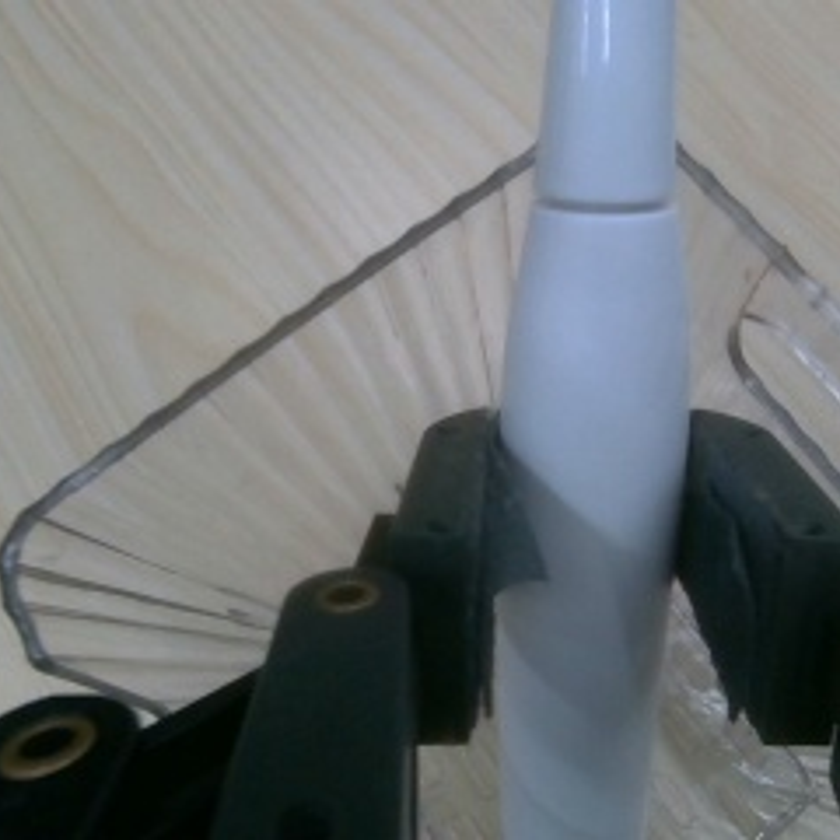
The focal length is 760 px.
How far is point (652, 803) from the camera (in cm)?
17.0
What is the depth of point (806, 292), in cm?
21.5
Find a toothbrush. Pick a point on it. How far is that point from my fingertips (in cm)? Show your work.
Where the fingertips would meet: at (580, 464), depth ≈ 11.2 cm
Toothbrush: at (596, 341), depth ≈ 8.2 cm
Ahead = object depth − fingertip depth = 8.2 − 11.2 = -3.0 cm
Right of the fingertips ≈ -0.1 cm
Down from the fingertips ≈ -1.5 cm
Straight-line distance = √(ahead² + right² + down²) = √((-3.0)² + (-0.1)² + (-1.5)²) = 3.4 cm
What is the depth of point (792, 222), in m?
0.222
